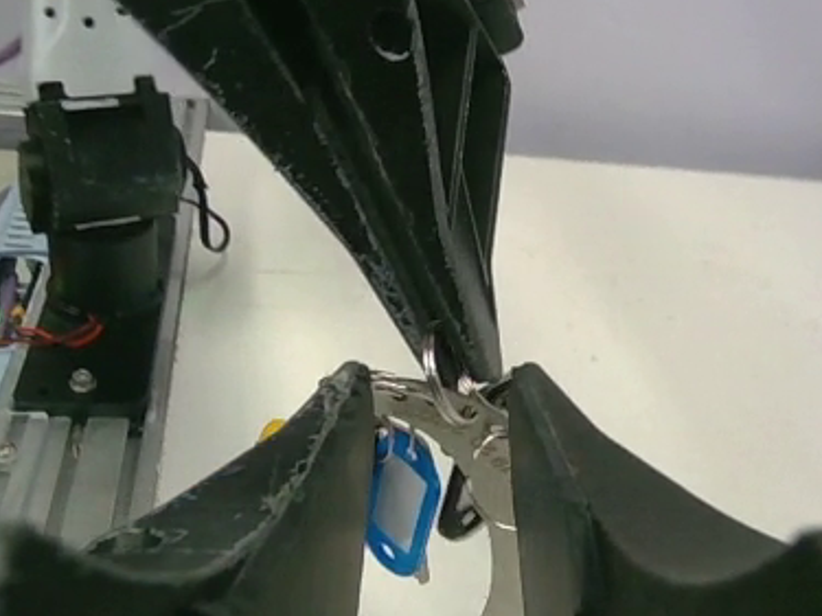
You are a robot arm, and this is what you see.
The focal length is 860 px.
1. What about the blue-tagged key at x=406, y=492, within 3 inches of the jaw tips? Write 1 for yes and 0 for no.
1
